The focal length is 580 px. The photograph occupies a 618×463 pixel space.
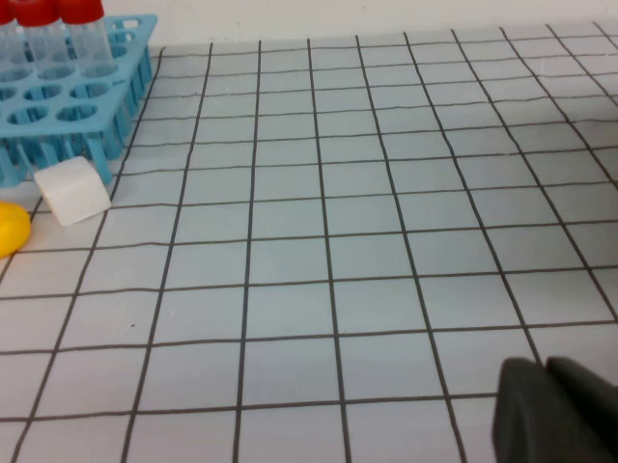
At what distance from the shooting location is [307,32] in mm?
558

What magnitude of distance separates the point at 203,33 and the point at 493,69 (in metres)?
0.26

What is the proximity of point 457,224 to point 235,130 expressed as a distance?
18.3 centimetres

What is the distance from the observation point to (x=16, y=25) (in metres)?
0.39

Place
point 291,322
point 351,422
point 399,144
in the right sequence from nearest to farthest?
point 351,422, point 291,322, point 399,144

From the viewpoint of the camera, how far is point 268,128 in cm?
44.5

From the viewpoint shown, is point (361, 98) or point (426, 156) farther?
point (361, 98)

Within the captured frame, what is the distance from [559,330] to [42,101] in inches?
13.12

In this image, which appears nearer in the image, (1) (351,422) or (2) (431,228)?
(1) (351,422)

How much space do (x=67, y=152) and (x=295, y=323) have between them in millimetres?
190

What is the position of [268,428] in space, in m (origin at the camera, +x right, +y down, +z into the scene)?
(-0.015, 0.085, 0.261)

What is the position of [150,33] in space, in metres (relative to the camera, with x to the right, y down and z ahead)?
(-0.116, -0.158, 0.450)

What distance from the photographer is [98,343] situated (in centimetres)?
29.6

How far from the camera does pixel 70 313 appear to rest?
1.018ft

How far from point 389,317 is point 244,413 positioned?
91 millimetres

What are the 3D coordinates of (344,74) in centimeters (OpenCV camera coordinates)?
(3.7, -14.3, 50.8)

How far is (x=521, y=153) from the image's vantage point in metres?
0.42

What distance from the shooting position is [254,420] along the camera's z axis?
0.869 ft

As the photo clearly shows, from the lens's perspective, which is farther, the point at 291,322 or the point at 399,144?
the point at 399,144

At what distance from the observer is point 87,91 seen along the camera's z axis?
0.39 metres

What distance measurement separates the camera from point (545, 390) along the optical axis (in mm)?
96

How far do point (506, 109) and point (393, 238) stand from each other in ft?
0.60

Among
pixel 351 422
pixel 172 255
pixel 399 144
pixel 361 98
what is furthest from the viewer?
pixel 361 98
